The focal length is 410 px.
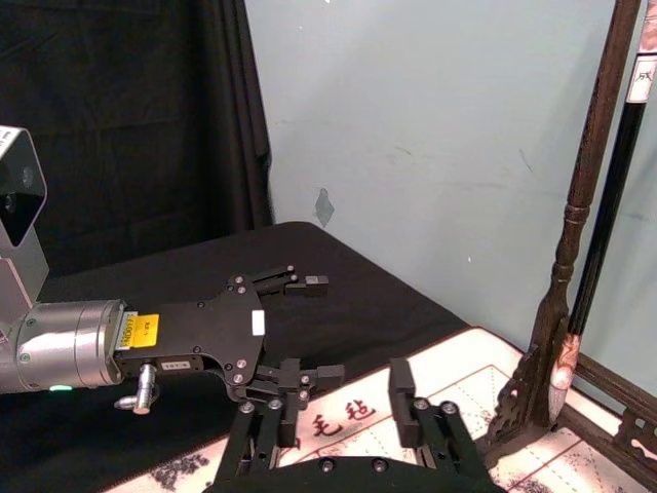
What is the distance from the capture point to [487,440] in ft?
0.99

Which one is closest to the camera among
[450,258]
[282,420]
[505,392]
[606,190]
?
[282,420]

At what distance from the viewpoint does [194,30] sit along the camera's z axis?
0.81 m

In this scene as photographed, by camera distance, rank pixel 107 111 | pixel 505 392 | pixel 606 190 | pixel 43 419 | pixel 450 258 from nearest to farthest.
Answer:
pixel 606 190, pixel 505 392, pixel 43 419, pixel 450 258, pixel 107 111

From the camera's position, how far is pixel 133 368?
0.799 ft

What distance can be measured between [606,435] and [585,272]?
0.12m

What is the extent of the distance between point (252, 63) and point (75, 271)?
1.821 feet

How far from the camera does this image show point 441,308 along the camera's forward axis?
0.49 m

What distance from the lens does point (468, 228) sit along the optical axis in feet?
1.48

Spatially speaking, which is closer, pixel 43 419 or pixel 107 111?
pixel 43 419

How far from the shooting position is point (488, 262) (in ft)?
1.44

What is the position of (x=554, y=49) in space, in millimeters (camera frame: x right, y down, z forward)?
(187, -162, 328)

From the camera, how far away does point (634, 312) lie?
12.70 inches

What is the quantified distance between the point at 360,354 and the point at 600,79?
12.48 inches

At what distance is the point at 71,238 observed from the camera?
2.642ft

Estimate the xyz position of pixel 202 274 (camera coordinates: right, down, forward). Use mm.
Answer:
(-181, 41, 592)

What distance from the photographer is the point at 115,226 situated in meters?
0.84

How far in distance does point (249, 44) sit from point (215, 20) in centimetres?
7.5

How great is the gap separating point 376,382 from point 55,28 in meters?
0.79

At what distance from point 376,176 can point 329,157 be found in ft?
0.40

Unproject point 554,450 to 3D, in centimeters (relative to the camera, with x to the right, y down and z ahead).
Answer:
(18.2, 16.2, 31.9)

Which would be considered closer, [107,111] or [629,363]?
[629,363]
